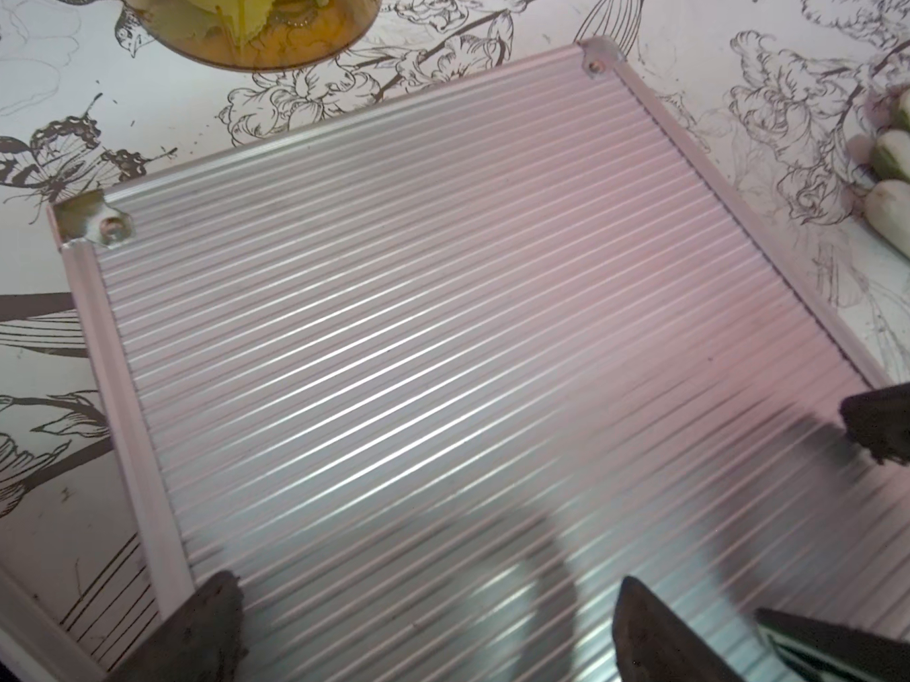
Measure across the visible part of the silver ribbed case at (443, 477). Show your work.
Real size ≈ 21.1 cm
Edges: (150, 568), (863, 348)
Size in the image = √((863 - 150)² + (568 - 348)²) = 746 px
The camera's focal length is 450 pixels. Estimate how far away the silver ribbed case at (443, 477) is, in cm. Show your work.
Depth = focal length · real size / size in the image = 450 · 21.1 / 746 = 12.7 cm
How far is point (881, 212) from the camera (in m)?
0.237
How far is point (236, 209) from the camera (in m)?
0.147
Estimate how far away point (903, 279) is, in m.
0.236
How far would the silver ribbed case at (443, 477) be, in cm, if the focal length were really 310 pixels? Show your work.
Depth = focal length · real size / size in the image = 310 · 21.1 / 746 = 8.8 cm
